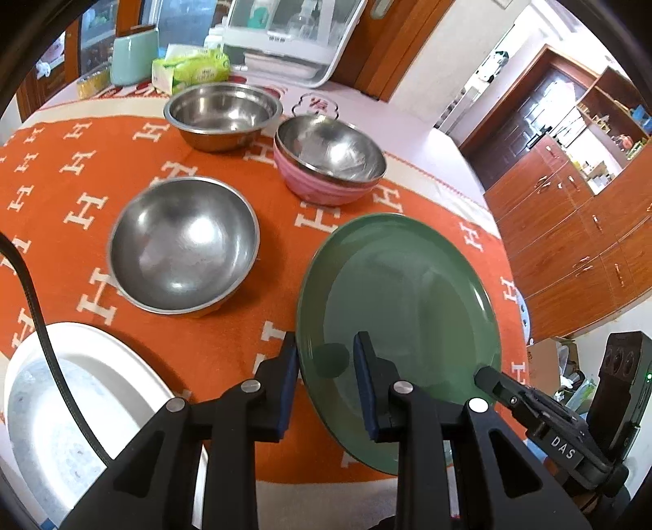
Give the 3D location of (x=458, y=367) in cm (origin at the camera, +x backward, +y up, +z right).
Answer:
(-16.0, -6.8, 10.0)

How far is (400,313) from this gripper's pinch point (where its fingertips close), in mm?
57

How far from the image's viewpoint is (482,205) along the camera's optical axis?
17.58 inches

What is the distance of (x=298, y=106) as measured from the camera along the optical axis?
0.374 metres

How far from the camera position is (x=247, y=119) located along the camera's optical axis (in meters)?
0.281

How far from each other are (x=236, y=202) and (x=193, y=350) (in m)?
0.116

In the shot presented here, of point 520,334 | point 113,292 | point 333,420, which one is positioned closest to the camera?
point 333,420

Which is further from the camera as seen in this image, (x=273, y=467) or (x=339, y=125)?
(x=339, y=125)

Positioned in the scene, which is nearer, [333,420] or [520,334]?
[333,420]

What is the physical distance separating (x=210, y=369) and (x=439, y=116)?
30.45 inches

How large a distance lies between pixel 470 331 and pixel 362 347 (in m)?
0.123

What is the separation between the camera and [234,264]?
0.161m

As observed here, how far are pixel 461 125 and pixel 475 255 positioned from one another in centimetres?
311.7

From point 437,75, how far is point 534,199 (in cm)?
151.3

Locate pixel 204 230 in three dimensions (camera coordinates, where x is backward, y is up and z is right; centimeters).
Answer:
(-17.3, 3.5, -9.1)

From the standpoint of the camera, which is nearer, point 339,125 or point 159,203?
point 159,203

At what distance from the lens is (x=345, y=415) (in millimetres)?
118

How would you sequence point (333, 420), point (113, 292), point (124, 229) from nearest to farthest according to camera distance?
point (333, 420) → point (124, 229) → point (113, 292)

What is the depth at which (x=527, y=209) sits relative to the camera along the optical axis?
4.468ft

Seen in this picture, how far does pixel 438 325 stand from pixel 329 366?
0.298 ft

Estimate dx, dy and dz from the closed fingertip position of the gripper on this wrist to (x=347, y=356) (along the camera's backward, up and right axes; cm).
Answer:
(-0.2, -0.9, 1.3)

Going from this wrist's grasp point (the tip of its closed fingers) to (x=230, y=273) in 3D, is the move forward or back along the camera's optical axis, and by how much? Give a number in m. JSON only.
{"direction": "forward", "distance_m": 0.027}

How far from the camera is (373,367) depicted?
0.091m

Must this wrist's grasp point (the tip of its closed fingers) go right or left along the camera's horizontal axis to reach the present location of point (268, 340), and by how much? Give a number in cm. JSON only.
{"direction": "left", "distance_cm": 4.4}

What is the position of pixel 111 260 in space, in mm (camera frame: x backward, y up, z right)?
(-119, 11, -138)

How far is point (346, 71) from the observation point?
18.98 inches

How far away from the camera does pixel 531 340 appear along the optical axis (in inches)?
45.85
